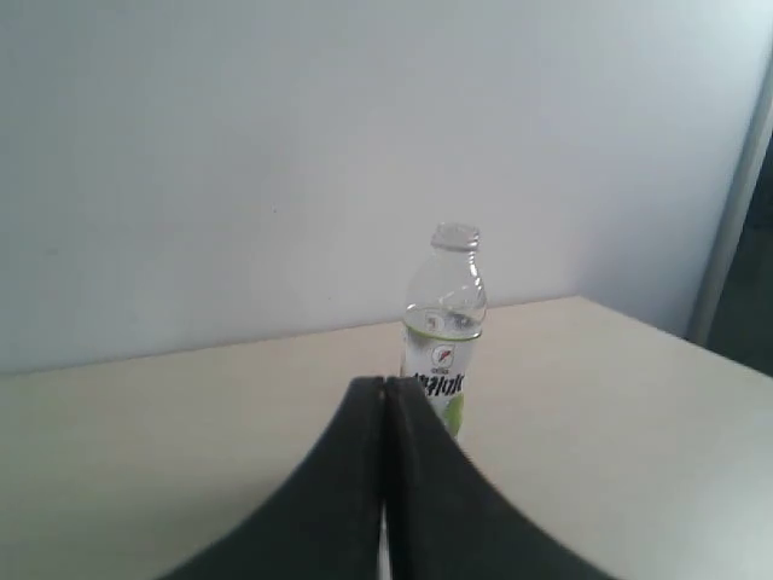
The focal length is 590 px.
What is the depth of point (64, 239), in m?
0.581
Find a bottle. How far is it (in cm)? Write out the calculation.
Pixel: (445, 325)
Endpoints: (402, 318), (481, 335)
Span in pixels = sqrt((481 - 402)^2 + (335 - 318)^2) = 81 px
Physical span: about 6.9 cm
Distance = focal length * physical span / span in pixels = 590 * 6.9 / 81 = 50.3 cm
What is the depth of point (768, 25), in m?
1.101
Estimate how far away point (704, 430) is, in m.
0.637
